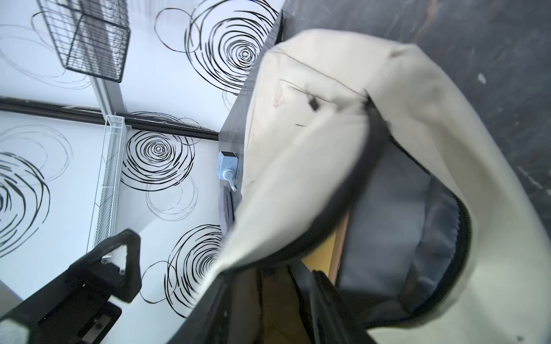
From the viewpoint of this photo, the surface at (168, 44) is 55.3 cm away.
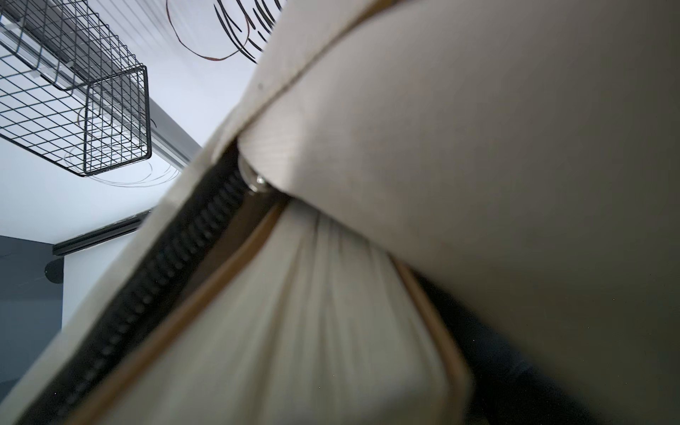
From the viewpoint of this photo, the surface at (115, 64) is 35.0 cm away.
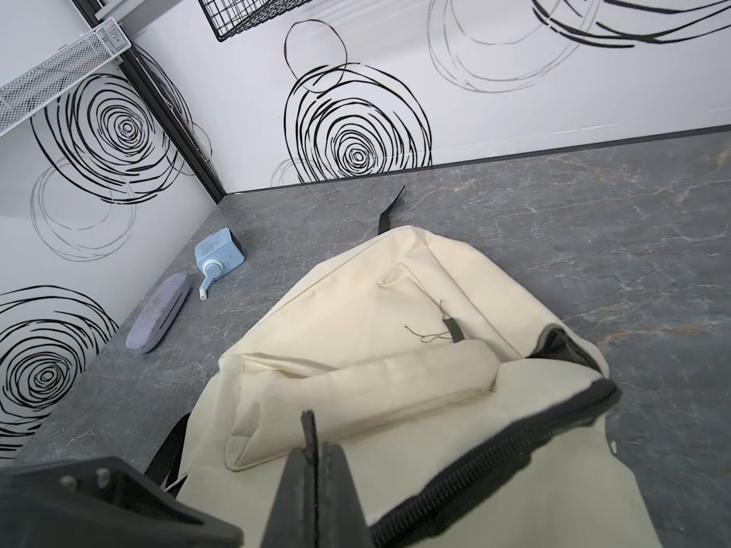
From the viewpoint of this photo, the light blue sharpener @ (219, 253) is 60.8 cm away.
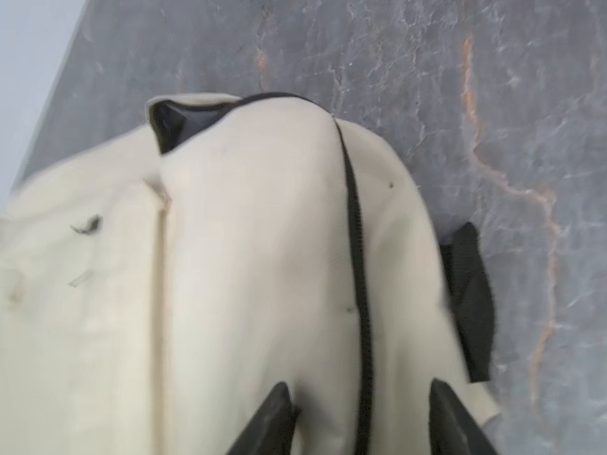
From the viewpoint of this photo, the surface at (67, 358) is 27.1 cm away.
